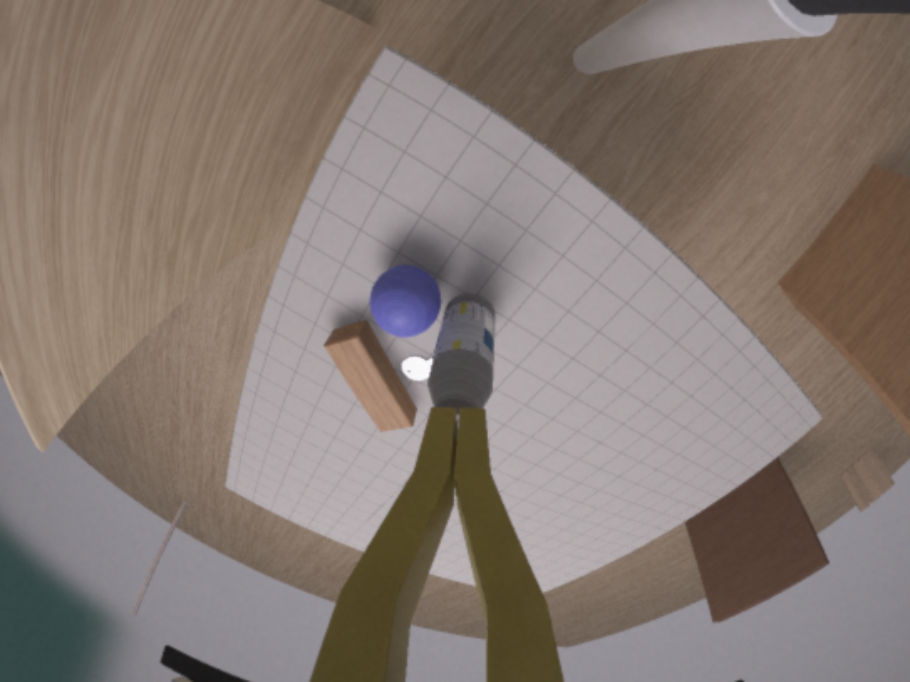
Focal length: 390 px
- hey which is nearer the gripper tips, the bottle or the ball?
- The bottle.
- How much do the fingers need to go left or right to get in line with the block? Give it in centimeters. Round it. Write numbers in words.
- Left: ten centimetres.
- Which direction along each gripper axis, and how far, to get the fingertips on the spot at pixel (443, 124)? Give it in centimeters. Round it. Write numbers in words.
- Left: two centimetres, up: nine centimetres, forward: twenty centimetres.
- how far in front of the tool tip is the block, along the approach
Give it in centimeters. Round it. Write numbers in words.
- Seventeen centimetres.
